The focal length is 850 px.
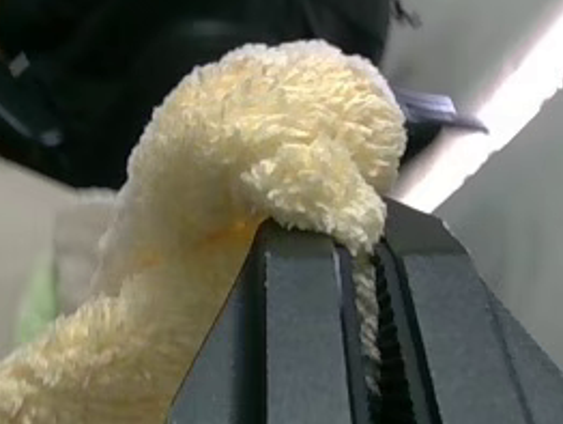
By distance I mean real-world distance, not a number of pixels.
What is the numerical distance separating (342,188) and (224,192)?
17 mm

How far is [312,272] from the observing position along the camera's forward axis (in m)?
0.08

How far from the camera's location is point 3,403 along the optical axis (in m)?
0.12

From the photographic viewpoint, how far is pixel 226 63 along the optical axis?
0.360ft

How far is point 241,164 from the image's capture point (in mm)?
97

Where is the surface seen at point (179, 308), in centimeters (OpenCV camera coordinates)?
(-1.4, 1.3, 11.4)

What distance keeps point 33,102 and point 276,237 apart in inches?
40.86

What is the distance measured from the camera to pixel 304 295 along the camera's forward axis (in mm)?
77

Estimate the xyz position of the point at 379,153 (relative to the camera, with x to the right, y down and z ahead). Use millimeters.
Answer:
(11, -7, 98)

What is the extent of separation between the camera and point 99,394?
0.12 metres

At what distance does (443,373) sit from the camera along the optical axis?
2.80 inches

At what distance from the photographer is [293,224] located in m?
0.09

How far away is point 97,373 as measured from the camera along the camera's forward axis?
11.9 centimetres

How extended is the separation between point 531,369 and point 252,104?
0.04 metres

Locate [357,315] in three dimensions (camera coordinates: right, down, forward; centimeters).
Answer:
(0.7, 1.0, 8.4)
